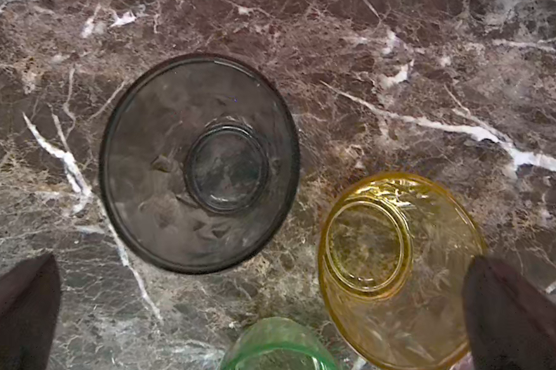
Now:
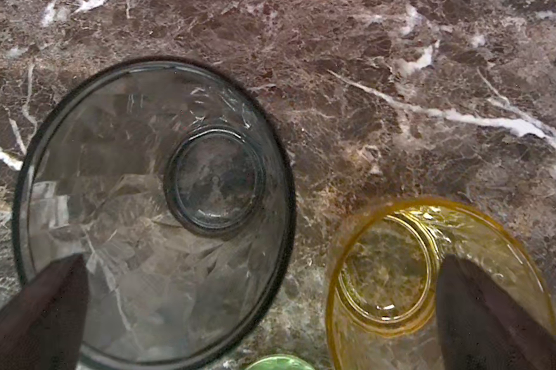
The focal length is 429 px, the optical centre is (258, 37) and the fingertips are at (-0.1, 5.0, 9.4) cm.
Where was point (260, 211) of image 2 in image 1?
[264, 193]
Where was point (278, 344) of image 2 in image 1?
[275, 308]
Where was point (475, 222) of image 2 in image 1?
[441, 200]
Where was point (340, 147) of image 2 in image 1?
[330, 145]
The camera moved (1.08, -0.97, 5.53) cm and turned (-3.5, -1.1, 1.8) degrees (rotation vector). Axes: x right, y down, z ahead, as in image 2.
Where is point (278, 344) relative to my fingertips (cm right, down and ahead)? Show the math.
Same point in image 1: (275, 308)
Lens distortion: small
Corrected for the turn = (275, 308) rotated by (3.5, 1.1, -1.8) degrees = (290, 272)
Disparity in y = 272 − 344 = -72 px
Pixels from centre = 272 − 37 = 235 px
Depth = (focal length × move down − pixels from centre × move ahead) ÷ disparity = (429 × (-0.97) − 235 × 5.53) ÷ (-72) = (-416.13 − 1299.55) ÷ (-72) = -1715.68 ÷ (-72) = 23.8 cm
Right of the camera ≈ 1.1 cm
Down from the camera ≈ 15.9 cm
From the fingertips = (right, down, depth) − fingertips = (1.1, 15.9, 23.8) − (-0.1, 5.0, 9.4) = (1.2, 10.9, 14.4) cm
Between the fingers? no
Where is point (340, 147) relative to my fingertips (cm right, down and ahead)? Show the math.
Same point in image 1: (330, 145)
Lens distortion: small
Corrected for the turn = (330, 145) rotated by (3.5, 1.1, -1.8) degrees = (340, 115)
Disparity in y = 115 − 147 = -32 px
Pixels from centre = 115 − 37 = 78 px
Depth = (focal length × move down − pixels from centre × move ahead) ÷ disparity = (429 × (-0.97) − 78 × 5.53) ÷ (-32) = (-416.13 − 431.34) ÷ (-32) = -847.47 ÷ (-32) = 26.5 cm
Right of the camera ≈ 5.1 cm
Down from the camera ≈ 6.3 cm
From the fingertips = (right, down, depth) − fingertips = (5.1, 6.3, 26.5) − (-0.1, 5.0, 9.4) = (5.2, 1.3, 17.1) cm
Between the fingers? no
